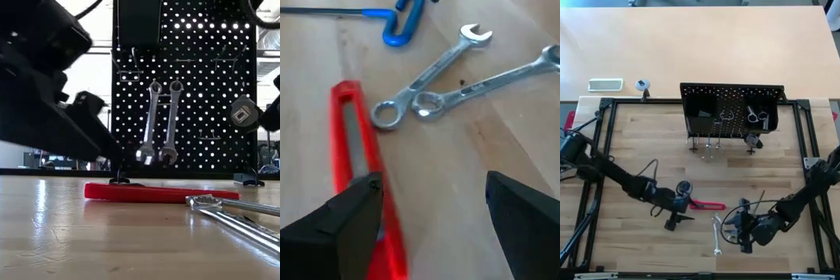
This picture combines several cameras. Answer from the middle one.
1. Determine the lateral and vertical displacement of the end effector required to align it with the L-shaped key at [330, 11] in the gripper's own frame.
10.1 cm to the left, 8.9 cm up
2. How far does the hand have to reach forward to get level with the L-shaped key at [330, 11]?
about 20.7 cm
